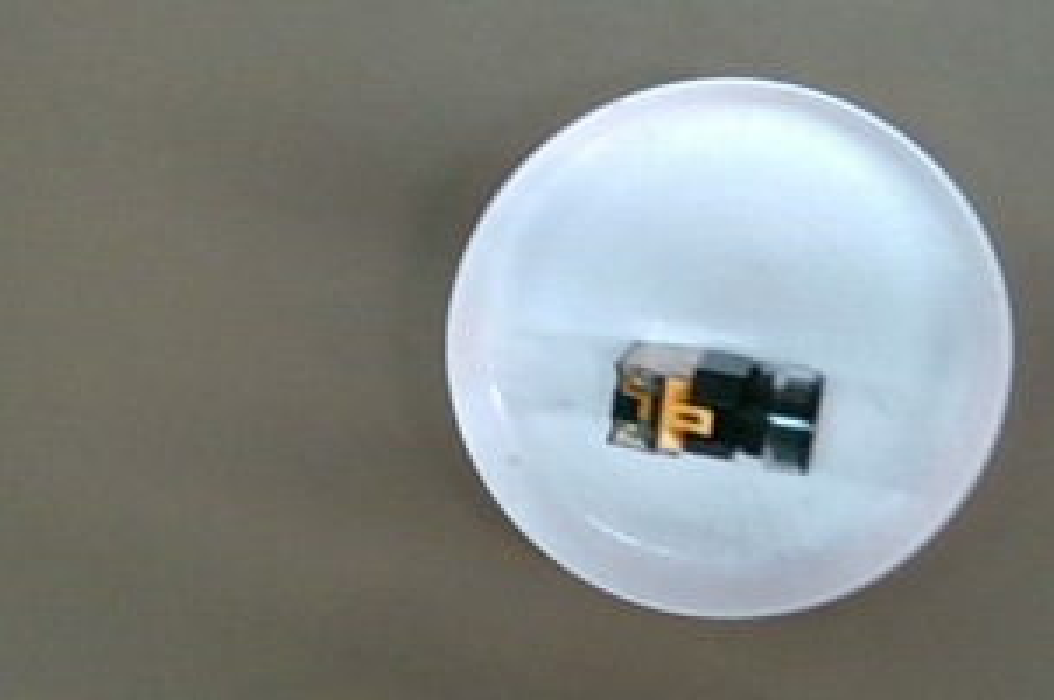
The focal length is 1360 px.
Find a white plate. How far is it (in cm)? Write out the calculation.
Pixel: (747, 215)
Edges: (449, 346), (1010, 346)
Apparent size = 1010 - 449 = 561 px
True size ≈ 18.4 cm
Distance = focal length × true size / apparent size = 1360 × 18.4 / 561 = 44.6 cm
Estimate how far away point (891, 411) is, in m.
0.454
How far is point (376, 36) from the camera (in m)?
0.455
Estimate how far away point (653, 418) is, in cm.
43.7
